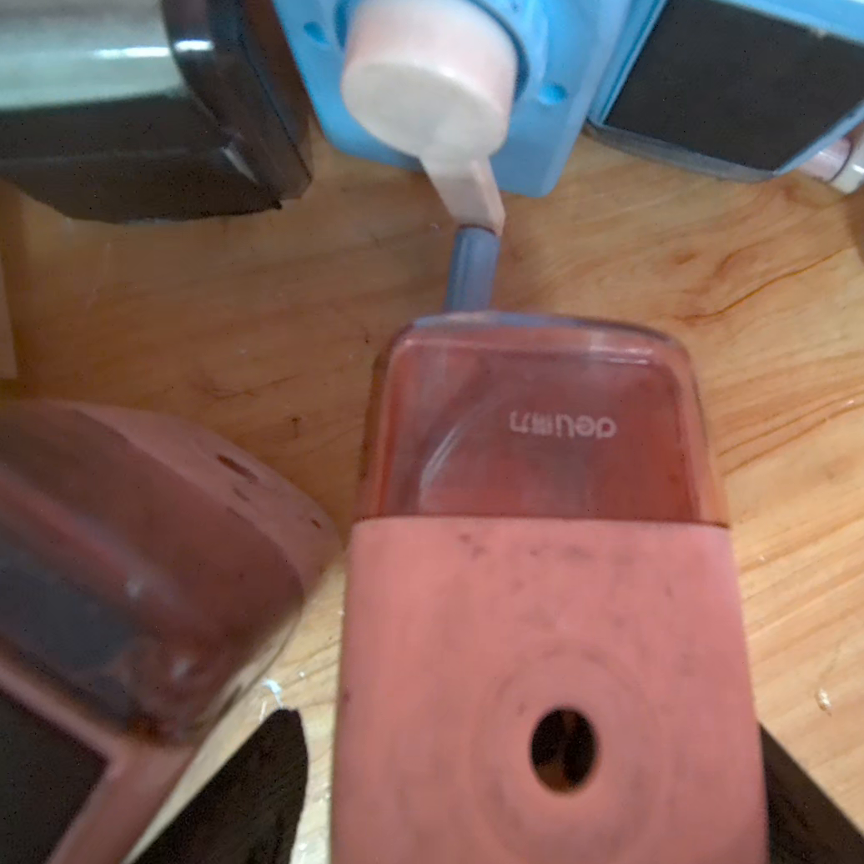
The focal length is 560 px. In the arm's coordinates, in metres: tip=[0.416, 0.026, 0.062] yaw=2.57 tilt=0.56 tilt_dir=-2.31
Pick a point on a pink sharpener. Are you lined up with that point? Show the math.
Pink sharpener: pixel (541, 588)
Spot straight below the gripper: (514, 739)
Gap right in the picture ≈ 0.000 m
Gap up in the picture ≈ 0.029 m
Picture right, in the arm's axes = (cos(yaw), sin(yaw)) = (cos(2.57), sin(2.57)) = (-0.841, 0.541)
Picture up, in the arm's axes = (-sin(yaw), cos(yaw)) = (-0.541, -0.841)
Move = gap right × picture right + gap up × picture up = 0.000 × (-0.841, 0.541) + 0.029 × (-0.541, -0.841) = (-0.016, -0.024) m
Target = tip + move = (0.416, 0.026) + (-0.016, -0.024) = (0.400, 0.002) m
Length of the move = √((-0.016)² + (-0.024)²) = 0.029 m
Lined up (within 0.02 m)? 0.029 ≥ 0.02, so no
